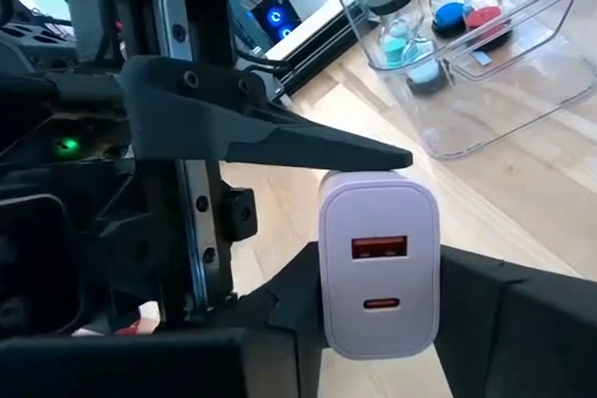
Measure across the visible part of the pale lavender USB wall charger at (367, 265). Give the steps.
Real size ≈ 2.8 cm
Endpoints: (320, 265), (439, 265)
Apparent size = 439 - 320 = 119 px
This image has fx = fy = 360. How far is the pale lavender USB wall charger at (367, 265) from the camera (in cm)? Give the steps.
Distance from the camera = focal length × real size / apparent size = 360 × 2.8 / 119 = 8.5 cm
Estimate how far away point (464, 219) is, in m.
0.266
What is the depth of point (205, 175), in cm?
13.6
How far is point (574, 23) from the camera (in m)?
0.323
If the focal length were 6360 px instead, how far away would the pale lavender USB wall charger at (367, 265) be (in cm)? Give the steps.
Distance from the camera = focal length × real size / apparent size = 6360 × 2.8 / 119 = 149.6 cm
